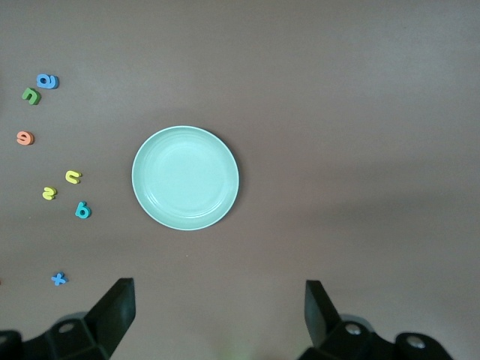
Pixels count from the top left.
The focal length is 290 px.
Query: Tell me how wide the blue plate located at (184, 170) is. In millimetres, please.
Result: roughly 198 millimetres
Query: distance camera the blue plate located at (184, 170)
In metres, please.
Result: roughly 0.554 metres
